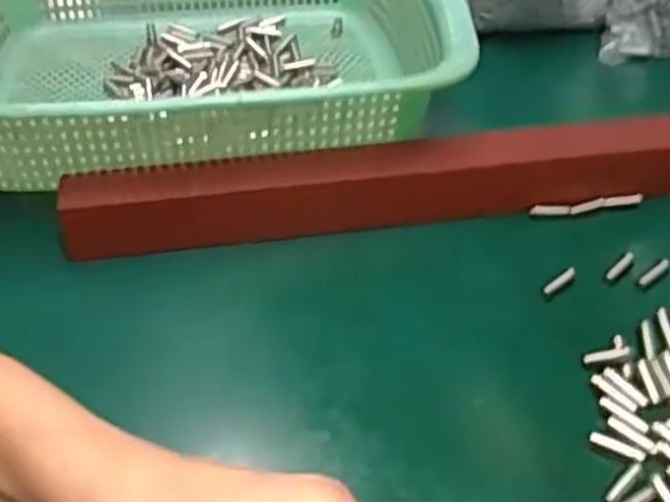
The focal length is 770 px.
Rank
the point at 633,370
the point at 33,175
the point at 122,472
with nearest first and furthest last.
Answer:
the point at 122,472 < the point at 633,370 < the point at 33,175

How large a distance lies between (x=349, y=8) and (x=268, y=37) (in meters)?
0.067

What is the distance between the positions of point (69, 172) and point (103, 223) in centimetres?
3.7

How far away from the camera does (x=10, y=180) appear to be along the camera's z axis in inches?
15.27

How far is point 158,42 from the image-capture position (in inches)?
20.05

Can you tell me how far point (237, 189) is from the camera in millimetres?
375

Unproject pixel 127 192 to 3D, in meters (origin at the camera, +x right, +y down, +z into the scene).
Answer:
(-0.101, -0.029, 0.370)

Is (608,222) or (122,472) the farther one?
(608,222)

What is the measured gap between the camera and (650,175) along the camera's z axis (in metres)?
0.421

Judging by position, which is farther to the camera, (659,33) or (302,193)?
(659,33)

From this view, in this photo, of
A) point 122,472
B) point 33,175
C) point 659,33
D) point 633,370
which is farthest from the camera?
point 659,33

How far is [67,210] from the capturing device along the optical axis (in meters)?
0.362

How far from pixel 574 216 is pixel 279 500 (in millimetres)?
259

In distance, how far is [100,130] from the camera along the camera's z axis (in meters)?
0.364

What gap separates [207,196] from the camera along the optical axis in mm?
373

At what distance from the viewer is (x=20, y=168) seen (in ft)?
1.248

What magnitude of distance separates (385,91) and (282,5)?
21.0 centimetres

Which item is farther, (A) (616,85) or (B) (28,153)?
(A) (616,85)

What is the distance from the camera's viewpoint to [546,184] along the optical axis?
412 millimetres

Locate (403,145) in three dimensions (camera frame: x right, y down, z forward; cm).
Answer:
(3.6, -5.6, 40.4)

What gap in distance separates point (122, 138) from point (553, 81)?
31.8 centimetres

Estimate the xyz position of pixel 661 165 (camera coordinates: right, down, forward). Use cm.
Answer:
(17.5, -4.7, 41.8)

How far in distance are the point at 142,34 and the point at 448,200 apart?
0.252 meters
